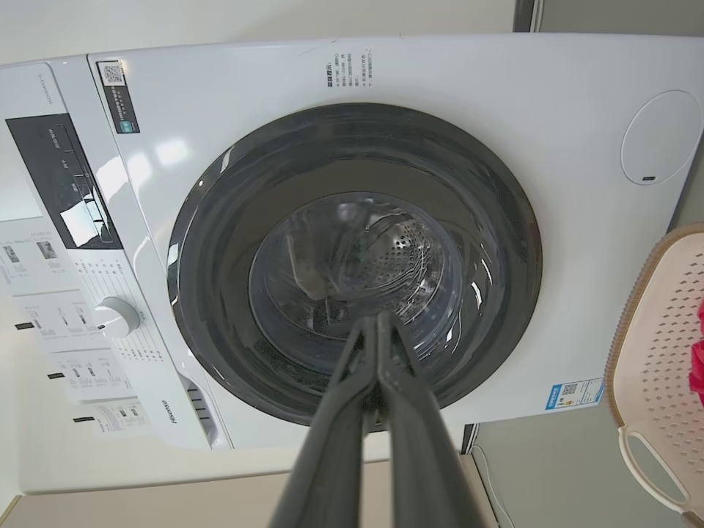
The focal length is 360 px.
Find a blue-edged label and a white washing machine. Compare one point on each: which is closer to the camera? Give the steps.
Blue-edged label: pixel (578, 393), depth ≈ 63.2 cm
White washing machine: pixel (291, 185), depth ≈ 39.9 cm
Comparison: 39.9 < 63.2
Closer: white washing machine
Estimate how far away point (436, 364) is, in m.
0.55
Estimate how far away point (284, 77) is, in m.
0.36
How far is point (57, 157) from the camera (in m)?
0.39
